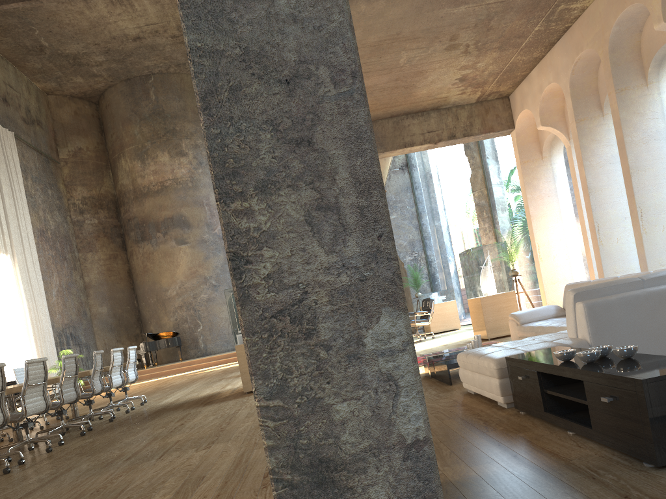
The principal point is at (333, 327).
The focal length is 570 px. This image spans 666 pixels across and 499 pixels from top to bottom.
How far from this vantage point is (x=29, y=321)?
16.9 meters

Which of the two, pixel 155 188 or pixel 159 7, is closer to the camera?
pixel 159 7

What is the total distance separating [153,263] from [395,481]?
22457 mm

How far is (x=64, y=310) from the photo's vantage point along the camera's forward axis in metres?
20.1

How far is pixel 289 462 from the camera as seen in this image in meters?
1.51

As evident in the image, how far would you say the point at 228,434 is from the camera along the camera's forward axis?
16.7 ft

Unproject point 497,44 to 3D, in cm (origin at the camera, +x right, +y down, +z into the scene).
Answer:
(208, -357, 722)

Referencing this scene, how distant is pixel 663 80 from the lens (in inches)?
1227

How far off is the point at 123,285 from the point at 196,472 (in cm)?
2137

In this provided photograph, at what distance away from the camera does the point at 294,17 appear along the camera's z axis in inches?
59.4

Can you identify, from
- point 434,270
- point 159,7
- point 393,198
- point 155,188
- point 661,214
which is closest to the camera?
point 661,214

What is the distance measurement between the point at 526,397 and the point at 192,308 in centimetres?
2004

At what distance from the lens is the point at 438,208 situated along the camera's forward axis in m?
28.8

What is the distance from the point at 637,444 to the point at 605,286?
1.97 m

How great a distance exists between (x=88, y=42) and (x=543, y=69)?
55.7 ft

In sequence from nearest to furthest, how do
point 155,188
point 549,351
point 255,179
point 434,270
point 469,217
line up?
point 255,179 → point 549,351 → point 155,188 → point 434,270 → point 469,217

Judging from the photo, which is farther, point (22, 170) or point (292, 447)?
point (22, 170)

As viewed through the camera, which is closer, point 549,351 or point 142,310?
point 549,351

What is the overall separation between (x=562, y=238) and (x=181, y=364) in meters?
14.5

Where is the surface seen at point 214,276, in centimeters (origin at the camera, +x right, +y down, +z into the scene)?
(-471, -200, 2268)

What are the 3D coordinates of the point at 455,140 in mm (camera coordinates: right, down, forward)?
(2004, -3045, 9345)

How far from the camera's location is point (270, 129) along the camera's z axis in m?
1.51

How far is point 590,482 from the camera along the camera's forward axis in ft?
7.45
